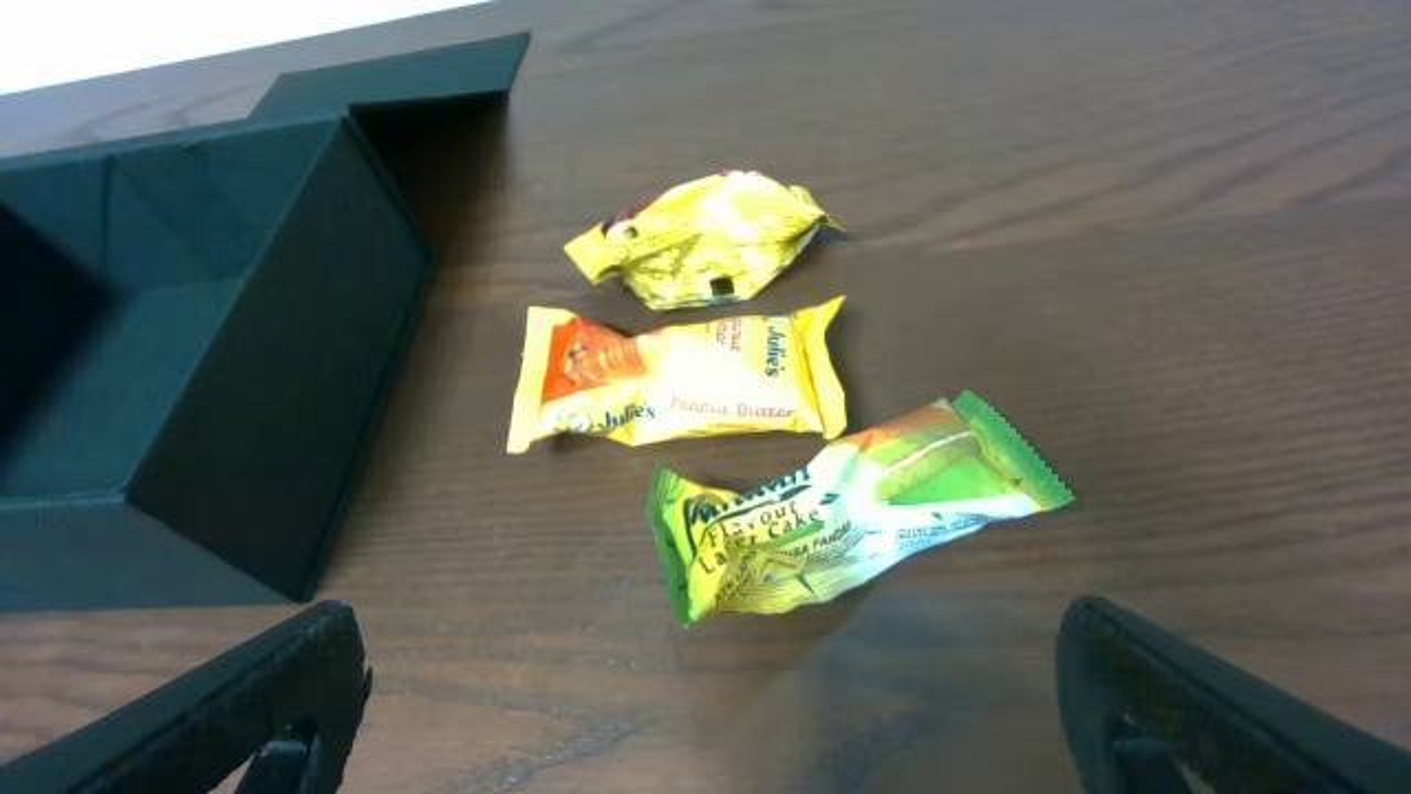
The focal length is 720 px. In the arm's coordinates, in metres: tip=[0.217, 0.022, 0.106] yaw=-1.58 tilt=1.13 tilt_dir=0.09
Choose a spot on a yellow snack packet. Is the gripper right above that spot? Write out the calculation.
Yellow snack packet: pixel (722, 376)
Where the gripper would land: below the picture
Gap right in the picture ≈ -0.012 m
Gap up in the picture ≈ 0.133 m
Picture right, in the arm's axes = (cos(yaw), sin(yaw)) = (cos(-1.58), sin(-1.58)) = (-0.009, -1.000)
Picture up, in the arm's axes = (-sin(yaw), cos(yaw)) = (1.000, -0.009)
Move = gap right * picture right + gap up * picture up = -0.012 * (-0.009, -1.000) + 0.133 * (1.000, -0.009) = (0.133, 0.011) m
Goal = tip + move = (0.217, 0.022) + (0.133, 0.011) = (0.350, 0.033) m
Distance to move = sqrt(0.133^2 + 0.011^2) = 0.133 m
Lined up (within 0.02 m)? 0.133 >= 0.02, so no
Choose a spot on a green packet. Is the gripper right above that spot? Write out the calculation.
Green packet: pixel (913, 481)
Where the gripper would land: below the picture
Gap right in the picture ≈ 0.044 m
Gap up in the picture ≈ 0.081 m
Picture right, in the arm's axes = (cos(yaw), sin(yaw)) = (cos(-1.58), sin(-1.58)) = (-0.009, -1.000)
Picture up, in the arm's axes = (-sin(yaw), cos(yaw)) = (1.000, -0.009)
Move = gap right * picture right + gap up * picture up = 0.044 * (-0.009, -1.000) + 0.081 * (1.000, -0.009) = (0.081, -0.045) m
Goal = tip + move = (0.217, 0.022) + (0.081, -0.045) = (0.298, -0.023) m
Distance to move = sqrt(0.081^2 + (-0.045)^2) = 0.093 m
Lined up (within 0.02 m)? 0.093 >= 0.02, so no
